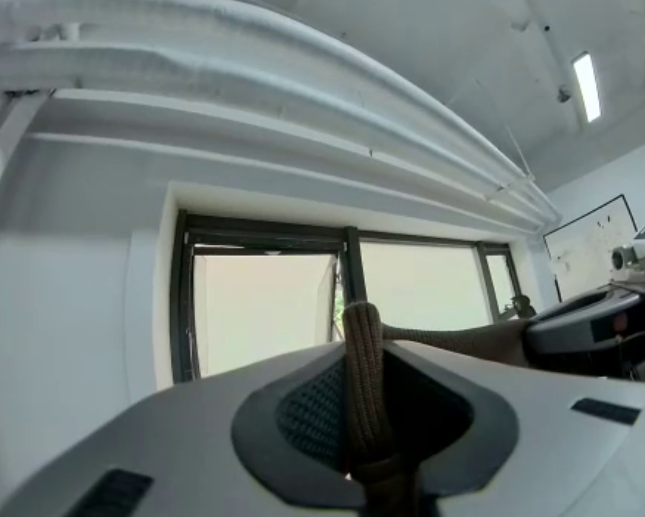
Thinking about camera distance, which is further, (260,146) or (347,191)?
(347,191)

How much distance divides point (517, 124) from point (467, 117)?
960mm

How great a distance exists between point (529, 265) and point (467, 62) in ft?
8.673

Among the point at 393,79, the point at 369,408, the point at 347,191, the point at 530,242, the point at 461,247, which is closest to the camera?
the point at 369,408

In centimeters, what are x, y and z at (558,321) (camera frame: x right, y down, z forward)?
(18.3, 5.7, 11.6)

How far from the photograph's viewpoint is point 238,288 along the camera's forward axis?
48.99 inches

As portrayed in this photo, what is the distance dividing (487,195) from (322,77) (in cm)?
160.7

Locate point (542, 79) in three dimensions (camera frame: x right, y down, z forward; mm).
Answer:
(2438, -2062, 1289)

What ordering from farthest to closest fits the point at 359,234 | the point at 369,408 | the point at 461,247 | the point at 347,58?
1. the point at 461,247
2. the point at 359,234
3. the point at 347,58
4. the point at 369,408

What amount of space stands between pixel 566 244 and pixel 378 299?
2395mm

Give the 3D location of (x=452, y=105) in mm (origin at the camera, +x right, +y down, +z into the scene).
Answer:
(1435, -1763, 1920)

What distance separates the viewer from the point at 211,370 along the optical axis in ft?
3.875

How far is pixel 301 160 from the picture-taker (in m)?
1.033

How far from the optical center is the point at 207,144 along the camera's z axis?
853 mm

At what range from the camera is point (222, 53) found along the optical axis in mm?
525

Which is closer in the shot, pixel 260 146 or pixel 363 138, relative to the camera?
pixel 363 138

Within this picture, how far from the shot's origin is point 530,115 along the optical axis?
185.7 centimetres

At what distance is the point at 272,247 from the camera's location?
1175mm

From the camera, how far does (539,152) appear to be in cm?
247.0

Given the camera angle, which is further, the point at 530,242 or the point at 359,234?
the point at 530,242

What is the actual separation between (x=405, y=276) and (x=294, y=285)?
81.7 cm

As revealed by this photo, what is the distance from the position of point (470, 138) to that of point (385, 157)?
452 millimetres

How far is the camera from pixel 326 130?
80.8cm
